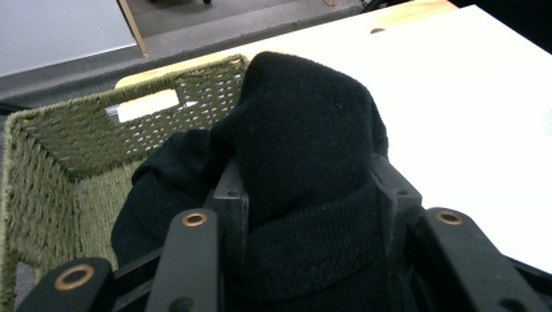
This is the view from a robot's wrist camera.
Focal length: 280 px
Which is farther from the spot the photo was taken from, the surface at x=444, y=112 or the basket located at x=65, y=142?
surface at x=444, y=112

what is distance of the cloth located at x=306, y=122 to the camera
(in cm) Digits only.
9

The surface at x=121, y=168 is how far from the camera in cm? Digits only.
38

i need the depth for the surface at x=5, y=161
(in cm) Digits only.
25

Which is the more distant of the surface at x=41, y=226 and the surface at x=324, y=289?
surface at x=41, y=226

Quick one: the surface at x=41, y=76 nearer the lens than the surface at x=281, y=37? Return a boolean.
false

